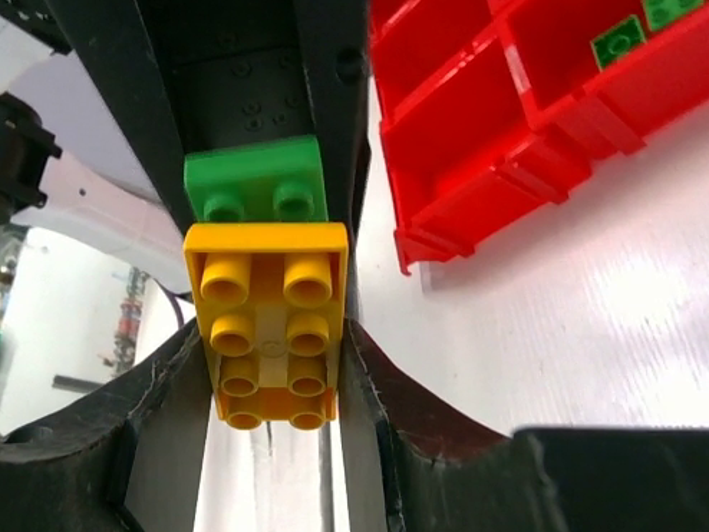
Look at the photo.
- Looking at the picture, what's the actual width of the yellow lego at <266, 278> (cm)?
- 3.1 cm.
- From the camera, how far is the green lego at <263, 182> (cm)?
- 12.7 cm.
